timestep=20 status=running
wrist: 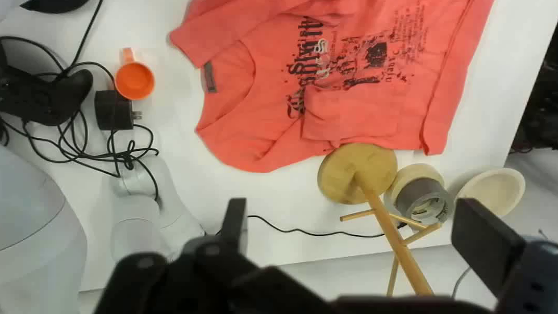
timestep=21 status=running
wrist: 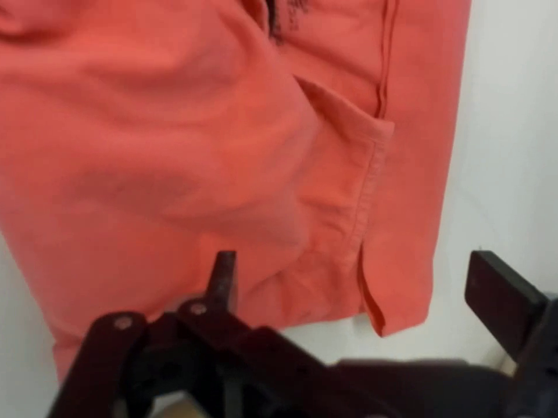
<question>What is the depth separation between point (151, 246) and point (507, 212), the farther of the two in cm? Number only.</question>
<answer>12.5</answer>
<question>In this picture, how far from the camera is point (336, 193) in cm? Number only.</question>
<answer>24.6</answer>
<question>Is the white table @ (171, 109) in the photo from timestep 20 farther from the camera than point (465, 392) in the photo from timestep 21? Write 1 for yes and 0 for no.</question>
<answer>1</answer>
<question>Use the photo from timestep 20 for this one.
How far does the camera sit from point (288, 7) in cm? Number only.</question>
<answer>56.0</answer>
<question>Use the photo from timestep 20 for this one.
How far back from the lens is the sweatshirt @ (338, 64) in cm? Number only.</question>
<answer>64.5</answer>
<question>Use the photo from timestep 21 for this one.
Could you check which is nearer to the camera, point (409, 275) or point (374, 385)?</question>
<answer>point (374, 385)</answer>
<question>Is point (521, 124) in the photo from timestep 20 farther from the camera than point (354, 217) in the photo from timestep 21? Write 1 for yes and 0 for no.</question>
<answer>1</answer>
